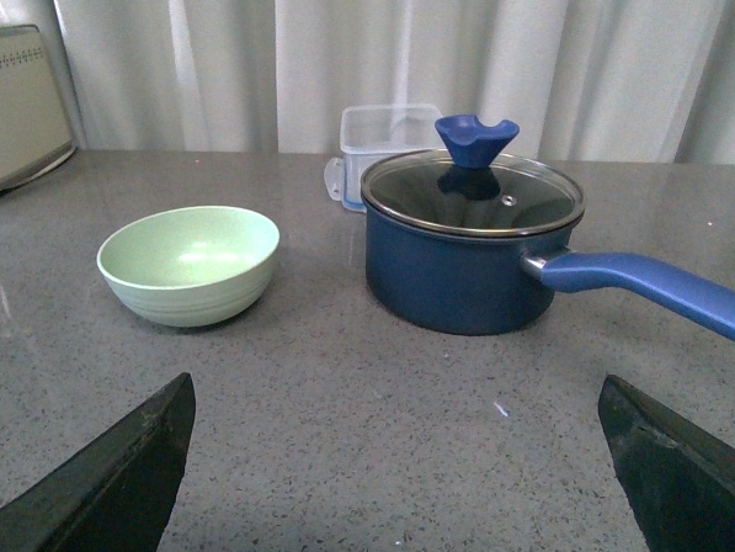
Prompt: Tell me the along-axis distance from the gripper's tips to the green bowl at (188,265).
a) 0.304 m
b) 2.565 m
c) 1.260 m
d) 0.618 m
Response: a)

Prompt: Do we move right or left to line up with the green bowl?
a) right
b) left
Response: b)

